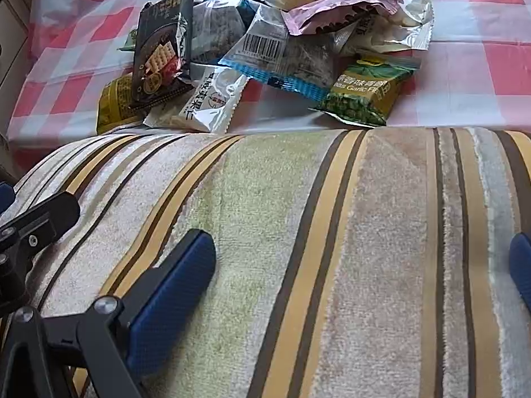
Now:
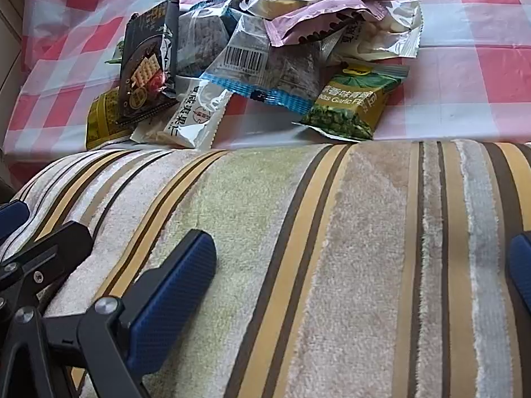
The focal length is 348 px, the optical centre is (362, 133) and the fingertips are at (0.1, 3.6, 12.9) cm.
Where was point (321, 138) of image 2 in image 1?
[337, 124]
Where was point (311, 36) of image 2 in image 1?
[327, 27]
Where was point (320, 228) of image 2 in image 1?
[345, 201]
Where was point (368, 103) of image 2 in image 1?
[382, 92]
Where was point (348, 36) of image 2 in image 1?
[361, 29]
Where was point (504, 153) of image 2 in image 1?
[514, 140]
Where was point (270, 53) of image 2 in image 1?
[288, 42]
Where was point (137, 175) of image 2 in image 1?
[153, 155]
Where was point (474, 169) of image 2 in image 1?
[487, 151]
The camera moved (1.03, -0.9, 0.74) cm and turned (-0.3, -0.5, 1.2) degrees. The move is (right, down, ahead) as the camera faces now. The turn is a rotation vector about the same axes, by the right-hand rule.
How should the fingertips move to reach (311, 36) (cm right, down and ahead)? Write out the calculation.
Same point in image 1: (327, 27)
Lens distortion: small
With the camera's turn undone = (327, 27) rotated by (0.3, 0.5, -1.2) degrees = (328, 26)
Shift in x = 328 - 311 = 17 px
Pixels from centre = 328 - 362 = -34 px
Depth = (focal length · move right - pixels from centre · move ahead) / shift = (348 · 1.03 - (-34) · 0.74) / 17 = (358.44 - (-25.16)) / 17 = 383.6 / 17 = 22.6 cm
Right of the camera ≈ -3.4 cm
Down from the camera ≈ -6.5 cm
From the fingertips = (right, down, depth) - fingertips = (-3.4, -6.5, 22.6) - (0.1, 3.6, 12.9) = (-3.5, -10.1, 9.7) cm
Between the fingers? no
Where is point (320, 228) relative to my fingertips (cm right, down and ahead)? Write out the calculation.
Same point in image 1: (345, 201)
Lens distortion: too large to triangulate
Depth ≈ 11.7 cm
Right of the camera = (x - centre x) · depth / focal length = (320 - 362) · 11.7 / 348 = -1.4 cm
Down from the camera = (y - centre y) · depth / focal length = (228 - 133) · 11.7 / 348 = 3.2 cm
From the fingertips = (right, down, depth) - fingertips = (-1.4, 3.2, 11.7) - (0.1, 3.6, 12.9) = (-1.5, -0.4, -1.2) cm
Between the fingers? yes
